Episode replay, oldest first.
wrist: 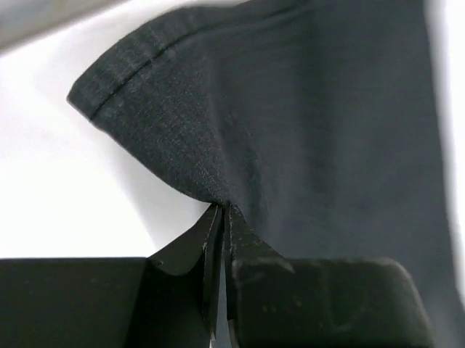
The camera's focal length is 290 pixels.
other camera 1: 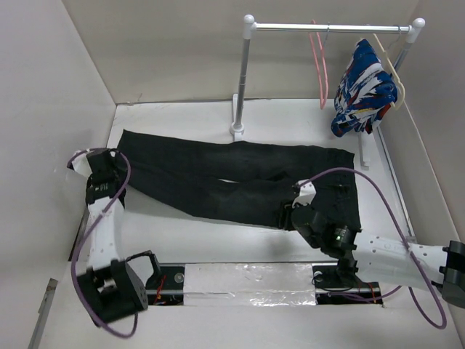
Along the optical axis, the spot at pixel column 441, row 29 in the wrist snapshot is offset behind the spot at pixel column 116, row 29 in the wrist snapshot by 3.8 cm.
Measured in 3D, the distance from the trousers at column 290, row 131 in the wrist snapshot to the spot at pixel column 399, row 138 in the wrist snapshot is 10.7 cm.
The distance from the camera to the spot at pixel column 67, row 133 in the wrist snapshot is 21.0 cm.
